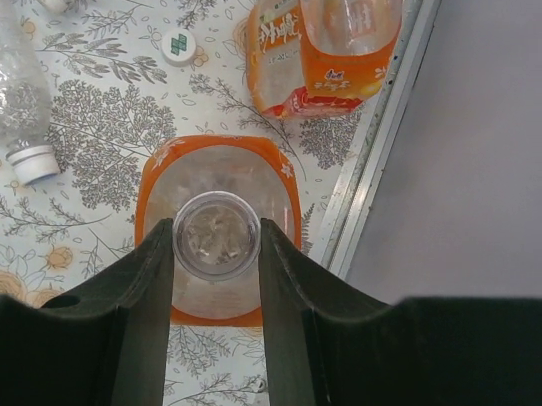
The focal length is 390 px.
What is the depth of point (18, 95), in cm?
27.2
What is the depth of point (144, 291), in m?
0.084
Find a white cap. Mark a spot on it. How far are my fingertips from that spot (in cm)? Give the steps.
Where the fingertips would meet: at (218, 228), depth ≈ 14.9 cm
White cap: at (34, 163), depth ≈ 28.1 cm
Forward = object depth - fingertip depth = 28.1 - 14.9 = 13.2 cm
Right of the fingertips ≈ -13.4 cm
Down from the fingertips ≈ -2.9 cm
Straight-line distance = sqrt(forward^2 + right^2 + down^2) = sqrt(13.2^2 + (-13.4)^2 + (-2.9)^2) = 19.0 cm
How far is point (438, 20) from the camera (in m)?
0.367
